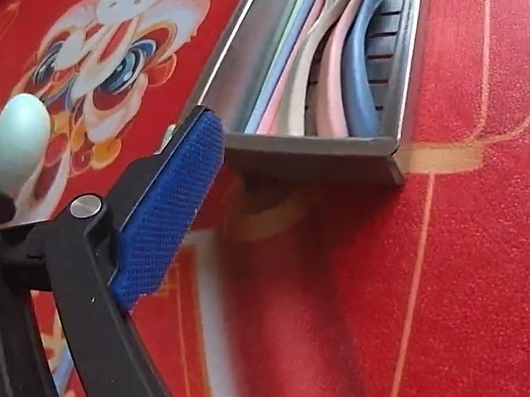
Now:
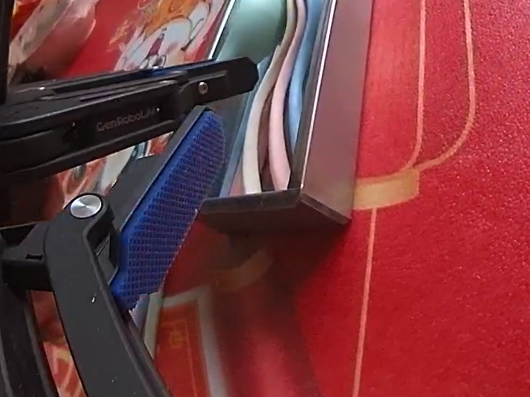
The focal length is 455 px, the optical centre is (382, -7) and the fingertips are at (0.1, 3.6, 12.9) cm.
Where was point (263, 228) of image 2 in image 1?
[299, 178]
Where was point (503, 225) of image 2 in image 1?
out of view
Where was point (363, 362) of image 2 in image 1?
[413, 329]
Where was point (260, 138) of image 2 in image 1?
[310, 83]
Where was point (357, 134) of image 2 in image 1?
[416, 98]
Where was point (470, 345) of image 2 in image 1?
out of view
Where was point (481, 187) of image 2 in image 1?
out of view
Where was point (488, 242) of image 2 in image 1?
out of view
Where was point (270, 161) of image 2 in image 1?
[323, 107]
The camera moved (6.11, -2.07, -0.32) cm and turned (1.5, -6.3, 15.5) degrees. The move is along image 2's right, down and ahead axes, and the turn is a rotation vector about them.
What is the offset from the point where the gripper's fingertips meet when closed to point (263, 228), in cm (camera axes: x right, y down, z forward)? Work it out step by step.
Same point in image 1: (299, 178)
Lens distortion: too large to triangulate
Depth ≈ 18.1 cm
Right of the camera ≈ -5.4 cm
Down from the camera ≈ 10.7 cm
Offset = (right, down, depth) − fingertips = (-5.4, 10.7, 18.1) − (0.1, 3.6, 12.9) = (-5.5, 7.1, 5.2) cm
Would the fingertips close on that exact spot? no
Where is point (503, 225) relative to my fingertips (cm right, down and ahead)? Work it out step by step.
Same point in image 1: out of view, so can't triangulate
Depth ≈ 13.7 cm
Right of the camera ≈ 4.1 cm
Down from the camera ≈ 8.0 cm
Offset = (right, down, depth) − fingertips = (4.1, 8.0, 13.7) − (0.1, 3.6, 12.9) = (4.0, 4.4, 0.8) cm
Would the fingertips close on that exact spot? no
